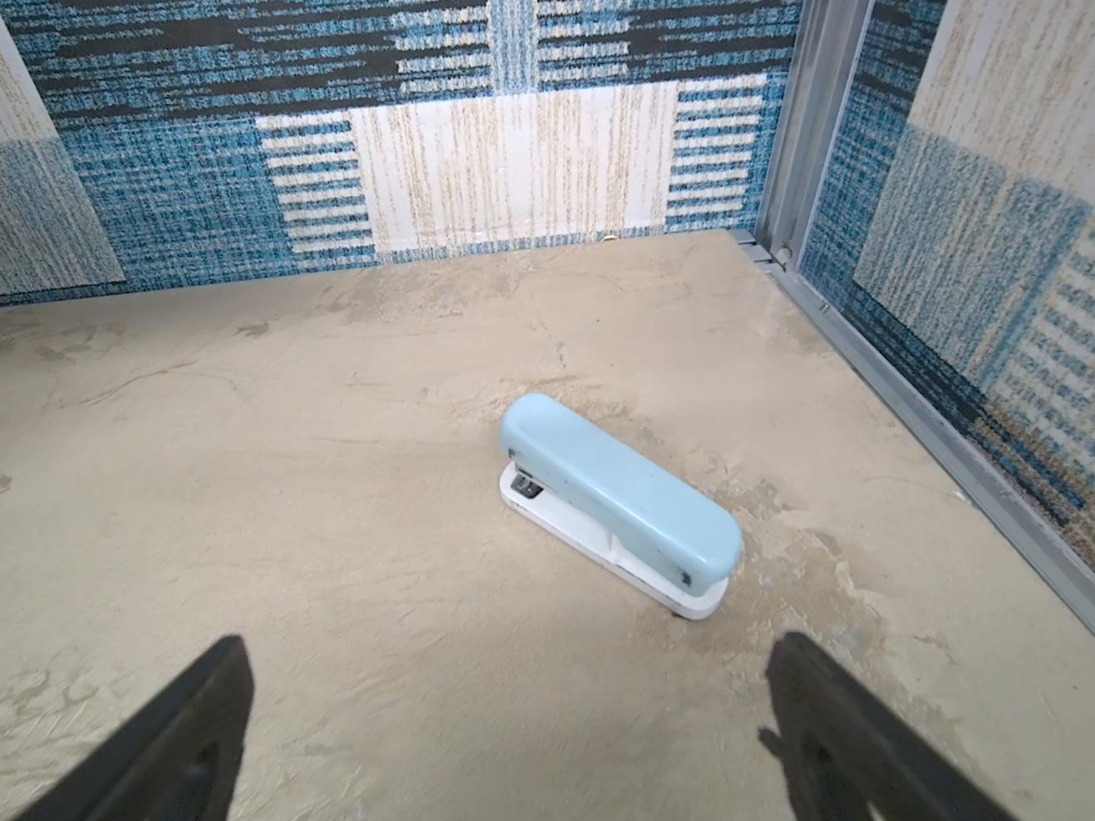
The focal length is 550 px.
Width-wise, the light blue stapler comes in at 0.048 m.
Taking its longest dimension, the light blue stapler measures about 0.100 m.
